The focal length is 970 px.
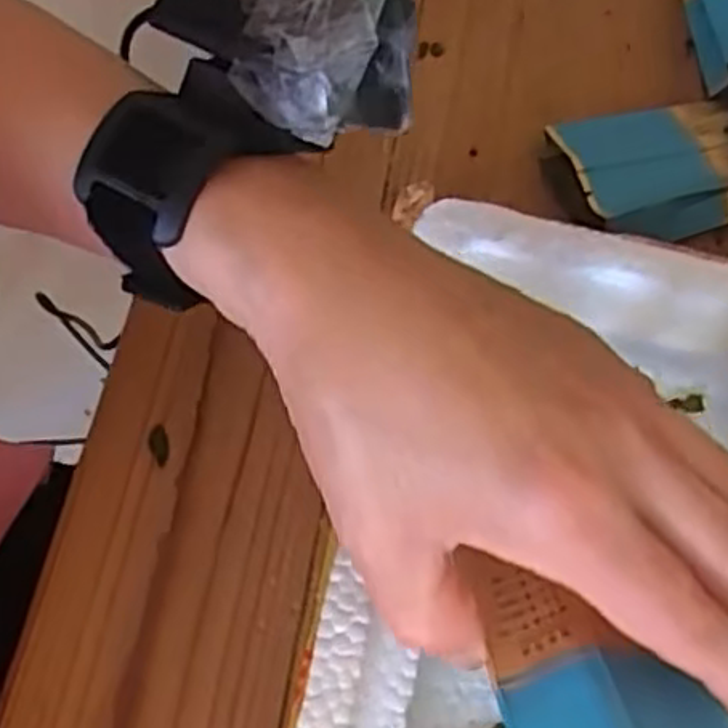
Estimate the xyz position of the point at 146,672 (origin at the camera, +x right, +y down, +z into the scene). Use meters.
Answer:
(-0.069, 0.096, 0.321)

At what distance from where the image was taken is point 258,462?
34.9 centimetres

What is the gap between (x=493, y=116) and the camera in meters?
0.42

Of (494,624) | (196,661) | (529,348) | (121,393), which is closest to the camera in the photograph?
(529,348)

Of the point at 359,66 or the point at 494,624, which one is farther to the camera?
the point at 494,624

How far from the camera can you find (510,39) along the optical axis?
439 millimetres

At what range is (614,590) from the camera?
0.22 m

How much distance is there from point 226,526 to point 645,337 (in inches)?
6.21

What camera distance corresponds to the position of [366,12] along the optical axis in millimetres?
231

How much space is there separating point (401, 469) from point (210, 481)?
0.14m

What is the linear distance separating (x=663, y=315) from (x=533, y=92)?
14.4 cm

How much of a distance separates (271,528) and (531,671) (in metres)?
0.12

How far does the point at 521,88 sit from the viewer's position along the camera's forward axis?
42.9 cm

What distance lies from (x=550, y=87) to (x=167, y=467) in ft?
0.79

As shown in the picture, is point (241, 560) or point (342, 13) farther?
point (241, 560)

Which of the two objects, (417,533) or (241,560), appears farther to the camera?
(241,560)

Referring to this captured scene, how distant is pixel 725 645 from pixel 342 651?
101mm

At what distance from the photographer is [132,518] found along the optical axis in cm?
34.0

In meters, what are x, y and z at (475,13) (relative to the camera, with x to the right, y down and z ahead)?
(0.052, -0.164, 0.440)

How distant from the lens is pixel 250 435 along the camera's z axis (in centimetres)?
35.3

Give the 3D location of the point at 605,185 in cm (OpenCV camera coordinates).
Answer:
(9.6, -7.1, 38.2)

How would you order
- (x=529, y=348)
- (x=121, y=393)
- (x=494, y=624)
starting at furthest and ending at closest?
(x=121, y=393)
(x=494, y=624)
(x=529, y=348)

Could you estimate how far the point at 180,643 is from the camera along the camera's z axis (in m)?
0.33
